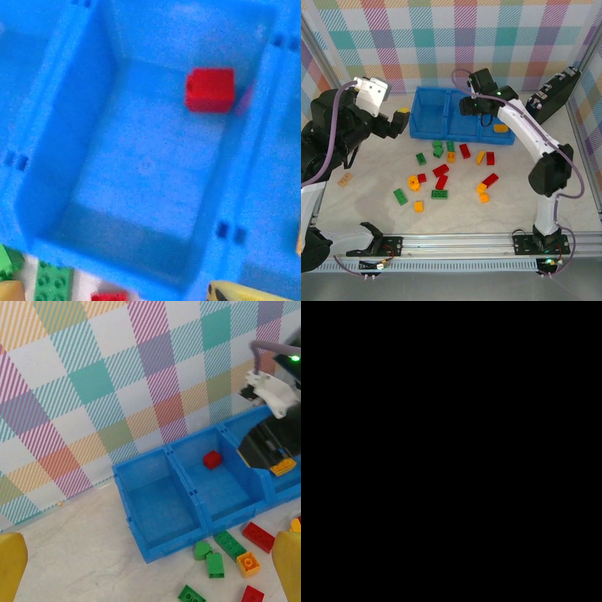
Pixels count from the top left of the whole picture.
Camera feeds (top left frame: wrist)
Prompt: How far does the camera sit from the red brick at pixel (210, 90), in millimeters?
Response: 297

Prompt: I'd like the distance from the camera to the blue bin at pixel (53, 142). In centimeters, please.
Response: 25.3

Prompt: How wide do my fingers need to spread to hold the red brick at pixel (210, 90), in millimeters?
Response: 44

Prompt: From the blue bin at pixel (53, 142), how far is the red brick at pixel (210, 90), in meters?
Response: 0.153

